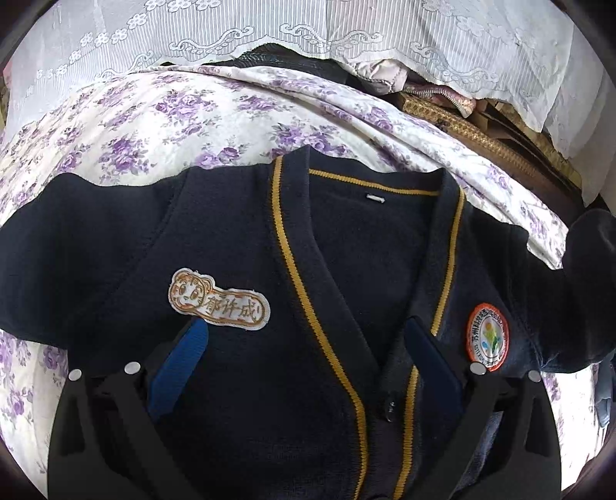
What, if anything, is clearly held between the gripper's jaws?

Nothing clearly held

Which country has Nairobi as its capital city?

Kenya

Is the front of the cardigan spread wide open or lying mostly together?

The front of the cardigan is lying mostly together, with a V-shaped neckline.

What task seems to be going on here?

Handling or folding clothing

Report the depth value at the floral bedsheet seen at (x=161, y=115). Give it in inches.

I'd say 7.2 inches.

